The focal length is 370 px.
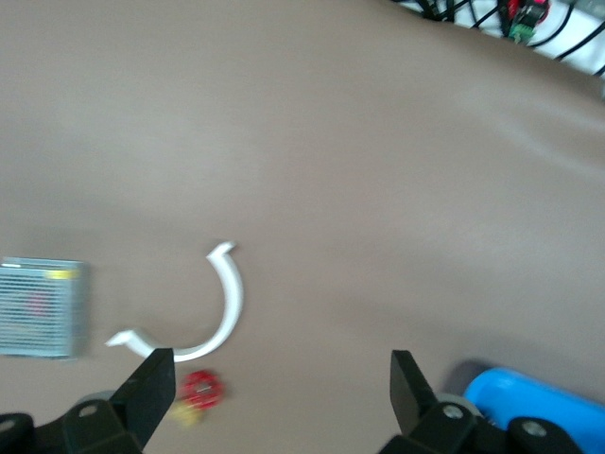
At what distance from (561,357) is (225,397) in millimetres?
458

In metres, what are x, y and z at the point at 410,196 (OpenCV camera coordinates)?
(0.135, -0.045, 0.471)

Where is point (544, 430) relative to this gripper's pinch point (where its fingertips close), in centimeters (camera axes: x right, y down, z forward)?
(7.2, -1.1, -7.1)

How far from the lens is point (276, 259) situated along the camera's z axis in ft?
1.57

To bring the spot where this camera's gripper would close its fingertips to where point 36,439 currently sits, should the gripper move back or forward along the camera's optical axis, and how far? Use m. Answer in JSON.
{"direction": "back", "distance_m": 0.065}

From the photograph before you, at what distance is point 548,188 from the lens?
0.47m

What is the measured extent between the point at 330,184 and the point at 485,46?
10.18 inches

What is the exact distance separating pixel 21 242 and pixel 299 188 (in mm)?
371

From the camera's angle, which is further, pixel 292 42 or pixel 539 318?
pixel 539 318

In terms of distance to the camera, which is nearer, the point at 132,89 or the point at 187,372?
the point at 132,89

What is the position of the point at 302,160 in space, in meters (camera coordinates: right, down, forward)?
(-0.004, -0.090, 0.467)

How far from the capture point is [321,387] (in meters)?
0.49

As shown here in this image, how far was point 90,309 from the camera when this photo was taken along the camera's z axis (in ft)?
1.59

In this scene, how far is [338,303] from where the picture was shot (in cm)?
48.4

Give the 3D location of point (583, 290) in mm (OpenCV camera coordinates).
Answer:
(370, 79, 482)

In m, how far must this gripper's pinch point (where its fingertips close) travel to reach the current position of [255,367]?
0.35

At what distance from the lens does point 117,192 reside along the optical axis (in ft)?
1.54

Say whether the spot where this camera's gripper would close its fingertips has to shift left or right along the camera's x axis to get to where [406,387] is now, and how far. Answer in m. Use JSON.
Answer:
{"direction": "right", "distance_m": 0.045}

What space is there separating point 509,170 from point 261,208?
0.32m

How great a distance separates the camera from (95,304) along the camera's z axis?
48.4cm

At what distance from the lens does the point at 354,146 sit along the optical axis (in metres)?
0.47

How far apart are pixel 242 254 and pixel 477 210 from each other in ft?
1.02

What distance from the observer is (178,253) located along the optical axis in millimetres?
478

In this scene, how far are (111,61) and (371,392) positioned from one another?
1.790 ft

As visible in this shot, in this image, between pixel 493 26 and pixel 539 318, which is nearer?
pixel 493 26
